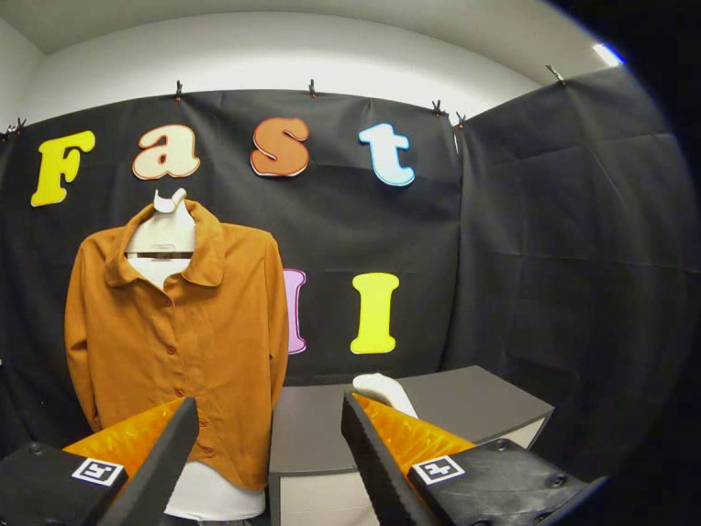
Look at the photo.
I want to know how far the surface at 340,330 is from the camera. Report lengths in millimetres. About 950 millimetres.
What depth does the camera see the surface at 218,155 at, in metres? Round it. About 0.84 metres.
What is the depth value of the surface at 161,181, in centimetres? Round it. About 77 centimetres.
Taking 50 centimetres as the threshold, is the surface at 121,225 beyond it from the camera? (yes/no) Yes.
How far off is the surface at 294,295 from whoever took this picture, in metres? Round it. About 0.91 metres.
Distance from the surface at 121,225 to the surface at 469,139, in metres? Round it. About 1.37 metres.
